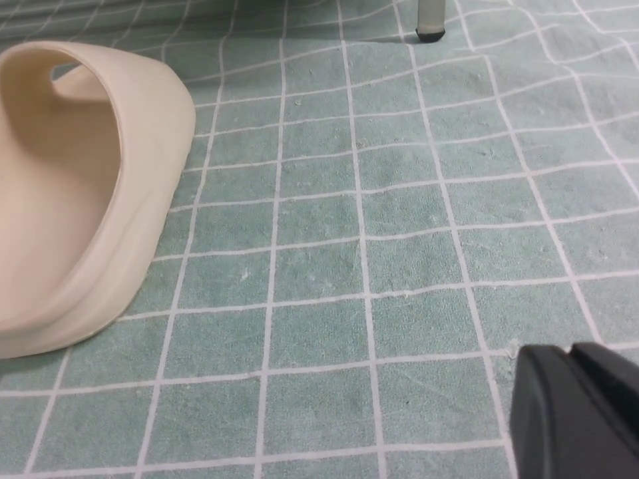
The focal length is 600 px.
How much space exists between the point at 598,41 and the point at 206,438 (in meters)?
0.367

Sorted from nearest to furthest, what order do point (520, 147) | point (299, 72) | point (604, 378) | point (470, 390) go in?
1. point (604, 378)
2. point (470, 390)
3. point (520, 147)
4. point (299, 72)

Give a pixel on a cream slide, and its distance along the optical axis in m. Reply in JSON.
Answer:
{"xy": [62, 200], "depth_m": 0.344}

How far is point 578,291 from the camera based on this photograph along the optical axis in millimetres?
279

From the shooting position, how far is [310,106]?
41.4 cm

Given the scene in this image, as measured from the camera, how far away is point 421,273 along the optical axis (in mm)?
298

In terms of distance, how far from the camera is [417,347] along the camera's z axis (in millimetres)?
268

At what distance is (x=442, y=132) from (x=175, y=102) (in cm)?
16.9

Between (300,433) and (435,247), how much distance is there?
0.118 metres

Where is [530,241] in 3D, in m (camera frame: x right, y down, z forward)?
(0.105, 0.001, 0.304)

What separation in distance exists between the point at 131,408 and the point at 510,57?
1.094 feet

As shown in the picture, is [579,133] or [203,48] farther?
[203,48]

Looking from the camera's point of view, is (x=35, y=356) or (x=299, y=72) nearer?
(x=35, y=356)

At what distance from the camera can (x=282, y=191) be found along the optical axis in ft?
1.166

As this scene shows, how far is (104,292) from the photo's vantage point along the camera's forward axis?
0.952 ft

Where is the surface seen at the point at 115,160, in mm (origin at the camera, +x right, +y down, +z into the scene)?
(-121, -47, 358)

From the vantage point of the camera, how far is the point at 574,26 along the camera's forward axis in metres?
0.439

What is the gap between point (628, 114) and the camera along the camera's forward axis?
1.192 ft
